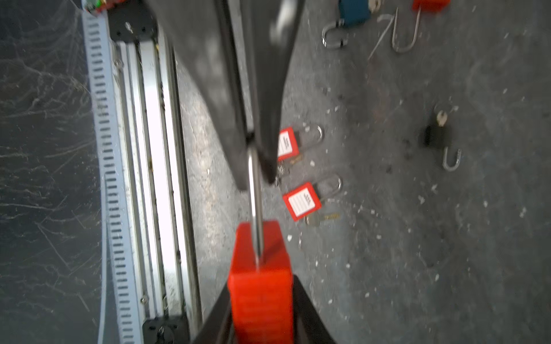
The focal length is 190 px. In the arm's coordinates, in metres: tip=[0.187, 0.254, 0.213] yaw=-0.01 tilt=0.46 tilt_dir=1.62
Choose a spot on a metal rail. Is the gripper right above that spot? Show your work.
Metal rail: at (155, 149)
Spot straight below the gripper: (261, 282)
Gap right in the image ~ -0.173 m
Gap up in the image ~ 0.083 m
Image right, in the arm's axes = (cos(yaw), sin(yaw)) = (cos(-0.01), sin(-0.01)) = (1.000, -0.010)
Image up, in the arm's axes = (-sin(yaw), cos(yaw)) = (0.010, 1.000)
Move = gap right * image right + gap up * image up = -0.173 * (1.000, -0.010) + 0.083 * (0.010, 1.000) = (-0.172, 0.085) m
New position = tip + move = (0.187, 0.254) + (-0.172, 0.085) = (0.015, 0.339) m
Distance to move = sqrt((-0.172)**2 + 0.085**2) = 0.192 m
Lined up (within 0.02 m)? 0.192 >= 0.02, so no
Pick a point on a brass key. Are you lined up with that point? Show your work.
Brass key: at (320, 218)
Spot straight below the gripper: (261, 282)
Gap right in the image ~ 0.084 m
Gap up in the image ~ -0.018 m (measured parallel to the ground, though from here the point appears above the landing spot)
Image right, in the arm's axes = (cos(yaw), sin(yaw)) = (cos(-0.01), sin(-0.01)) = (1.000, -0.010)
Image up, in the arm's axes = (-sin(yaw), cos(yaw)) = (0.010, 1.000)
Move = gap right * image right + gap up * image up = 0.084 * (1.000, -0.010) + (-0.018) * (0.010, 1.000) = (0.084, -0.019) m
New position = tip + move = (0.187, 0.254) + (0.084, -0.019) = (0.271, 0.235) m
Distance to move = sqrt(0.084**2 + (-0.019)**2) = 0.086 m
Lined up (within 0.02 m)? 0.086 >= 0.02, so no
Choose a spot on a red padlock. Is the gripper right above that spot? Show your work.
Red padlock: at (259, 286)
Spot straight below the gripper: (261, 282)
Gap right in the image ~ 0.001 m
Gap up in the image ~ 0.015 m (measured parallel to the ground, though from here the point appears below the landing spot)
Image right, in the arm's axes = (cos(yaw), sin(yaw)) = (cos(-0.01), sin(-0.01)) = (1.000, -0.010)
Image up, in the arm's axes = (-sin(yaw), cos(yaw)) = (0.010, 1.000)
Move = gap right * image right + gap up * image up = 0.001 * (1.000, -0.010) + 0.015 * (0.010, 1.000) = (0.001, 0.015) m
New position = tip + move = (0.187, 0.254) + (0.001, 0.015) = (0.188, 0.269) m
Distance to move = sqrt(0.001**2 + 0.015**2) = 0.015 m
Lined up (within 0.02 m)? 0.015 < 0.02, so yes
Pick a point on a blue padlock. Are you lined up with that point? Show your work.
Blue padlock: at (353, 11)
Spot straight below the gripper: (261, 282)
Gap right in the image ~ 0.125 m
Gap up in the image ~ 0.260 m
Image right, in the arm's axes = (cos(yaw), sin(yaw)) = (cos(-0.01), sin(-0.01)) = (1.000, -0.010)
Image up, in the arm's axes = (-sin(yaw), cos(yaw)) = (0.010, 1.000)
Move = gap right * image right + gap up * image up = 0.125 * (1.000, -0.010) + 0.260 * (0.010, 1.000) = (0.128, 0.259) m
New position = tip + move = (0.187, 0.254) + (0.128, 0.259) = (0.315, 0.513) m
Distance to move = sqrt(0.128**2 + 0.259**2) = 0.289 m
Lined up (within 0.02 m)? 0.289 >= 0.02, so no
